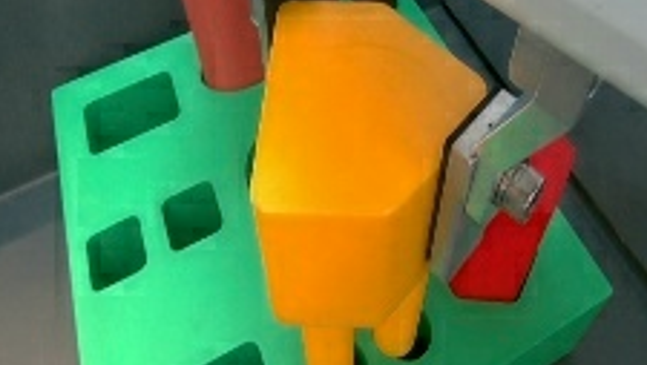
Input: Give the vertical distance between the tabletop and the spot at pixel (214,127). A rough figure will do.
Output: Its height is 5 centimetres.
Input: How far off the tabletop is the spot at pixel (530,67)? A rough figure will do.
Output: It's 16 centimetres up.
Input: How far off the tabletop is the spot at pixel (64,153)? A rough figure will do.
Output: It's 5 centimetres up.
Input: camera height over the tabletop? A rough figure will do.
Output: It's 23 centimetres up.
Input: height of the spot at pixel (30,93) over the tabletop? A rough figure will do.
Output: It's 4 centimetres up.
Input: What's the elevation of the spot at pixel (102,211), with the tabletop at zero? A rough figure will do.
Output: It's 5 centimetres up.
